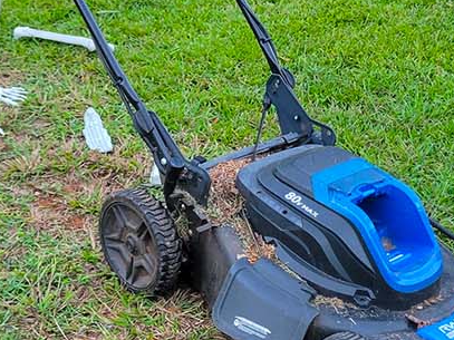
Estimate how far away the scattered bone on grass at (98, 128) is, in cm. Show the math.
Edges: (86, 108), (109, 154)
True size: about 17.2 cm
Size in pixels = sqrt((109 - 86)^2 + (154 - 108)^2) = 51 px
Focal length: about 1150 px
Distance = focal length * true size / size in pixels = 1150 * 17.2 / 51 = 387.8 cm
